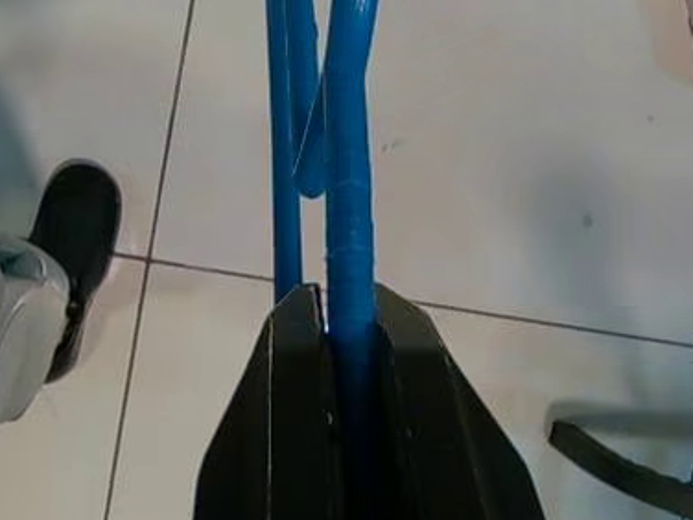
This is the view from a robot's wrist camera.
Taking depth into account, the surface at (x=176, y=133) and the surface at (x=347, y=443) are 0.586 m apart.
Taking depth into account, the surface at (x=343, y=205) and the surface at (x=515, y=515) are 0.036 m apart.
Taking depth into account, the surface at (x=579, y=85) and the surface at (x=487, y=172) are 0.119 m apart.
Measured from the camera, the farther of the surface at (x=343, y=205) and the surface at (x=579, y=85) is the surface at (x=579, y=85).
